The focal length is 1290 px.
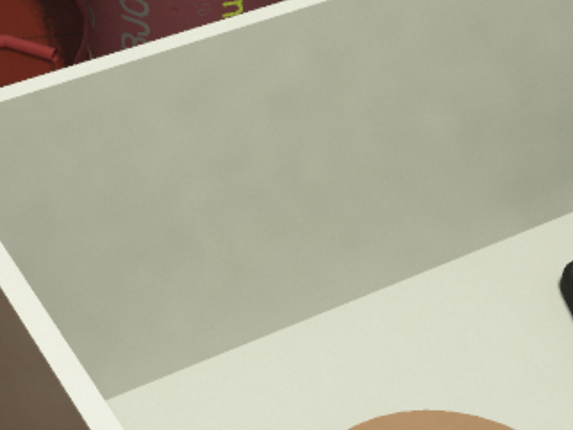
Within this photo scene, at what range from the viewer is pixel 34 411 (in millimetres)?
256

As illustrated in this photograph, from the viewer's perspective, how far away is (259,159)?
0.353 meters

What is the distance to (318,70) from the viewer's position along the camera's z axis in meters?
0.345

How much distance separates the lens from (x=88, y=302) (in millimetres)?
349

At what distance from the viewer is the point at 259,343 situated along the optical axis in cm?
40.0

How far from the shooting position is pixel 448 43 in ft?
1.206

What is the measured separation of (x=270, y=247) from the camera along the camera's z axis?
37.8 centimetres
